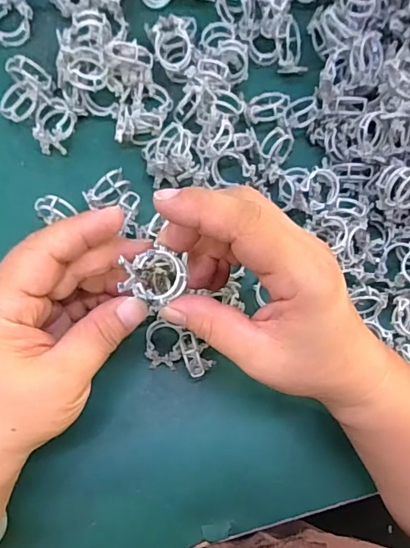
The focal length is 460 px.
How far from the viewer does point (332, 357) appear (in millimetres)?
207

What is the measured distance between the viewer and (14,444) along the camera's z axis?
213 millimetres

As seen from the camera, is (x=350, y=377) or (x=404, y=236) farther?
(x=404, y=236)

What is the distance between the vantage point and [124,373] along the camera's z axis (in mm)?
294

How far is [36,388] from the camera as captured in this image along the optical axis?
0.207m

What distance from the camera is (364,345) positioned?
0.220 metres

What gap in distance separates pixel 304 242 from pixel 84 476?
0.647 ft

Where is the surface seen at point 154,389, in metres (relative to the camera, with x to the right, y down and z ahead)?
(-0.033, 0.077, 0.294)

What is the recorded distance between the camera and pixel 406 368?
0.242 meters

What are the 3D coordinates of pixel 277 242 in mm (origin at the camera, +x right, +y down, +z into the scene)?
(30, -10, 195)

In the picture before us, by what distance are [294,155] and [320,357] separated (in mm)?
198

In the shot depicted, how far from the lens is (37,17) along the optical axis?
0.376 m

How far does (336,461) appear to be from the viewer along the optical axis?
27.7cm

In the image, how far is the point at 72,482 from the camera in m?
0.271

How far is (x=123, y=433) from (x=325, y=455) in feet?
0.438

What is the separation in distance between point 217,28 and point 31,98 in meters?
0.140

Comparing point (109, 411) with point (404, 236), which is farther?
point (404, 236)

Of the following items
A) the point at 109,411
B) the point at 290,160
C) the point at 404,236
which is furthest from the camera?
the point at 290,160

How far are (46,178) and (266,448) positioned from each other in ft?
0.768

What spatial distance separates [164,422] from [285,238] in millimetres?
156

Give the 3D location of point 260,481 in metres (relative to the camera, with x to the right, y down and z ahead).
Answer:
(0.036, 0.137, 0.276)

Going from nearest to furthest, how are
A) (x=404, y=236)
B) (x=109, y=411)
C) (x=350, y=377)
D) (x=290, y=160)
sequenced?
1. (x=350, y=377)
2. (x=109, y=411)
3. (x=404, y=236)
4. (x=290, y=160)
